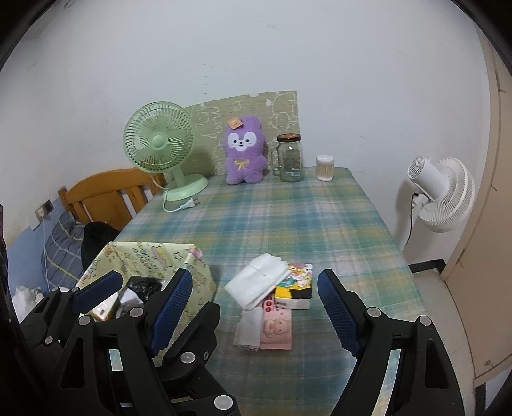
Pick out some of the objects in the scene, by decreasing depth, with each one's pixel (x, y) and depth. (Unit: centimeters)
1. wooden chair: [98, 197], 82.4 cm
2. purple plush toy: [243, 146], 57.0 cm
3. glass mason jar: [289, 149], 53.4 cm
4. green desk fan: [158, 137], 44.9 cm
5. yellow patterned box: [161, 260], 27.8 cm
6. white folded cloth: [262, 274], 26.9 cm
7. black plastic bag: [144, 287], 26.7 cm
8. pink tissue packet: [276, 333], 22.2 cm
9. white folded cloth: [247, 336], 22.0 cm

